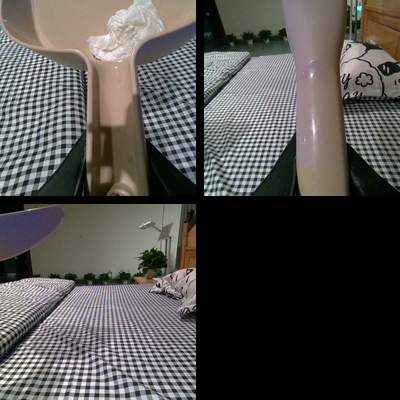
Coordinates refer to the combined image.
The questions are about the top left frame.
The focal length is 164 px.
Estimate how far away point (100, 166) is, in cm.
8.0
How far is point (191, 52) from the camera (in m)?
0.602
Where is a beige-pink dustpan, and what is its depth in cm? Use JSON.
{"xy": [56, 24], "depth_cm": 20.3}
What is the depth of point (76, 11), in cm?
20.1
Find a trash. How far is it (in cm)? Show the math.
Location: (128, 30)
Edge pixels: (94, 55), (155, 9)
Apparent span = sqrt((155 - 94)^2 + (55 - 9)^2) = 76 px
True span: about 7.7 cm
Depth = focal length * true span / apparent span = 164 * 7.7 / 76 = 16.6 cm
